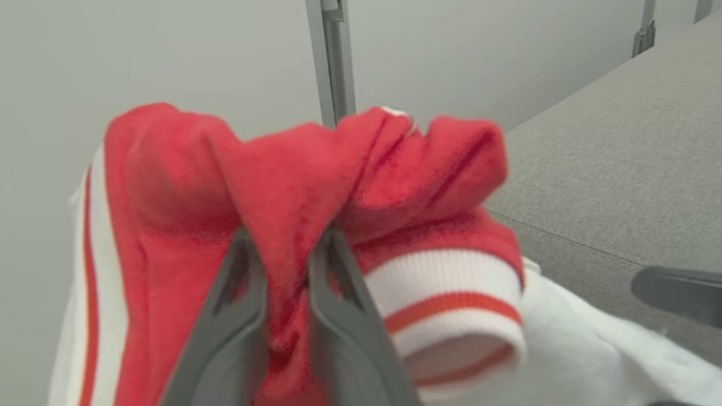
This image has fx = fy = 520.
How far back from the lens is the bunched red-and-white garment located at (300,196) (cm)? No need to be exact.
Its depth is about 9 cm.
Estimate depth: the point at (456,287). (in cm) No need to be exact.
9 cm or so.
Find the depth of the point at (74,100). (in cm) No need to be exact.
Maybe 50 cm.
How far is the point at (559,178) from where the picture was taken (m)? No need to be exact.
Approximately 0.53 m.
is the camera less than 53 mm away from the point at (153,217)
nope
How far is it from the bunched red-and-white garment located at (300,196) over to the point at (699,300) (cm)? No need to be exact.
About 11 cm.
